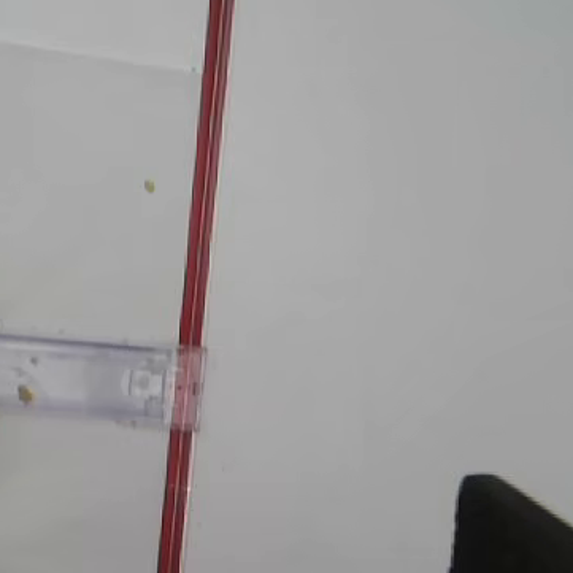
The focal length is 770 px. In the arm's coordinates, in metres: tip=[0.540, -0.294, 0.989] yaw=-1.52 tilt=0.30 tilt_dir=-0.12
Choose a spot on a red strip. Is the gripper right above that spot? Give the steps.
Red strip: at (196, 319)
Spot straight below the gripper: (157, 353)
Gap right in the image ≈ 0.017 m
Gap up in the image ≈ 0.015 m
Image right, in the arm's axes = (cos(yaw), sin(yaw)) = (cos(-1.52), sin(-1.52)) = (0.051, -0.999)
Image up, in the arm's axes = (-sin(yaw), cos(yaw)) = (0.999, 0.051)
Move = gap right * image right + gap up * image up = 0.017 * (0.051, -0.999) + 0.015 * (0.999, 0.051) = (0.016, -0.016) m
New position = tip + move = (0.540, -0.294) + (0.016, -0.016) = (0.556, -0.310) m
Length of the move = sqrt(0.016^2 + (-0.016)^2) = 0.023 m
Lined up (within 0.02 m)? 0.023 >= 0.02, so no
